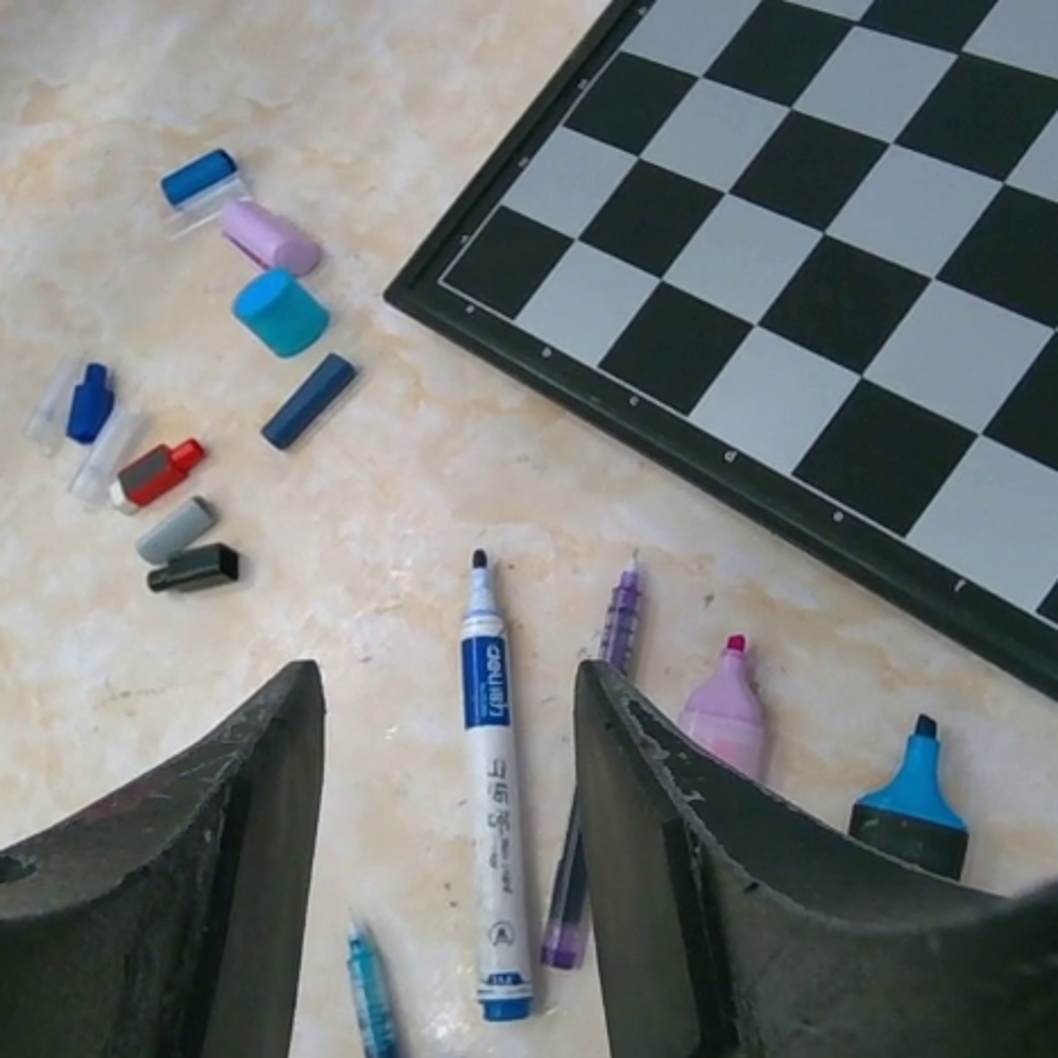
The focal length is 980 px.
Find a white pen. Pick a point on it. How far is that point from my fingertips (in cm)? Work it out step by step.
Where the fingertips would meet: at (450, 686), depth ≈ 14.9 cm
White pen: at (492, 791), depth ≈ 28.6 cm
Ahead = object depth − fingertip depth = 28.6 − 14.9 = 13.7 cm
Right of the fingertips ≈ 0.9 cm
Down from the fingertips ≈ 5.0 cm
Distance = √(ahead² + right² + down²) = √(13.7² + 0.9² + 5.0²) = 14.6 cm
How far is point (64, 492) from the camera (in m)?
0.41
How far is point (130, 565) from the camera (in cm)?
38.0
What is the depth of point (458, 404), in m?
0.35
